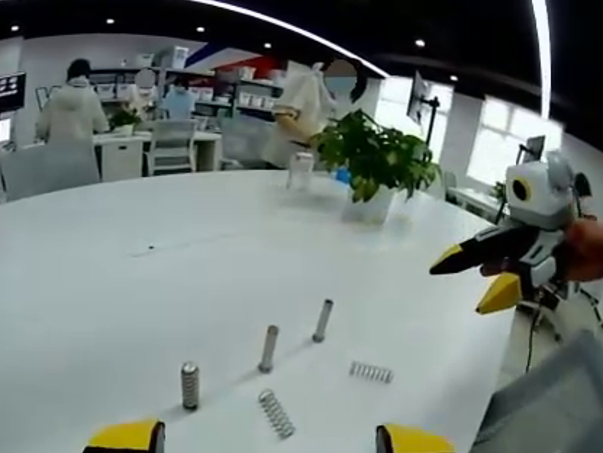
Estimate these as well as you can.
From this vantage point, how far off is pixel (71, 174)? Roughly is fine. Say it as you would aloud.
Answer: forty inches
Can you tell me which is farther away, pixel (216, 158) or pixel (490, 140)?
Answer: pixel (490, 140)
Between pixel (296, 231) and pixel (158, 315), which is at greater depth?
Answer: pixel (296, 231)
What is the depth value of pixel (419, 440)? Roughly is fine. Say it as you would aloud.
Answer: three inches
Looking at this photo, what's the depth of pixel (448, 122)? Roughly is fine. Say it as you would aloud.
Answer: two hundred four inches
